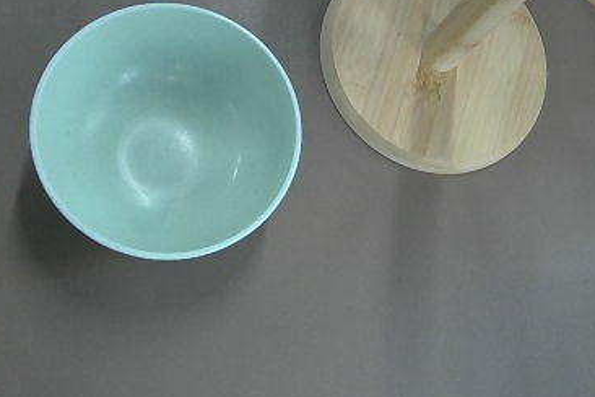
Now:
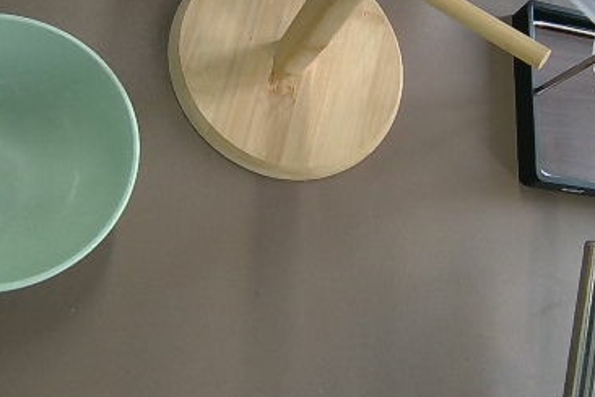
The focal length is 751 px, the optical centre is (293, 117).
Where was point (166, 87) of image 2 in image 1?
[317, 77]
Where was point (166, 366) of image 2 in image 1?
[313, 342]
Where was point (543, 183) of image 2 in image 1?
out of view
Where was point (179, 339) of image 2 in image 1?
[325, 317]
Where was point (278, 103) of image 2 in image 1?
[424, 98]
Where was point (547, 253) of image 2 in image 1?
out of view
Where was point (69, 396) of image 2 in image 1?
[224, 361]
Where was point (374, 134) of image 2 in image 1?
[517, 132]
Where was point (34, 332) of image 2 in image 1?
[194, 300]
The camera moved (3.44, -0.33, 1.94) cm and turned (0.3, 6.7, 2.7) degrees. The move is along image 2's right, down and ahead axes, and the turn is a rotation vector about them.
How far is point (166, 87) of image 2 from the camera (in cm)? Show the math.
In image 1: (317, 77)
Lens distortion: small
Without the rotation = (317, 77) rotated by (-0.3, -6.7, -2.7) degrees = (227, 82)
Shift in x = 227 - 166 = 61 px
Pixels from centre = 227 - 293 = -66 px
Depth = (focal length * move right - pixels from centre * move ahead) / shift = (751 * 3.44 - (-66) * 1.94) / 61 = (2583.44 - (-128.04)) / 61 = 2711.48 / 61 = 44.5 cm
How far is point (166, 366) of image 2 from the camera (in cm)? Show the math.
In image 1: (313, 342)
Lens distortion: small
Without the rotation = (313, 342) rotated by (-0.3, -6.7, -2.7) degrees = (236, 348)
Shift in x = 236 - 166 = 70 px
Pixels from centre = 236 - 293 = -57 px
Depth = (focal length * move right - pixels from centre * move ahead) / shift = (751 * 3.44 - (-57) * 1.94) / 70 = (2583.44 - (-110.58)) / 70 = 2694.02 / 70 = 38.5 cm
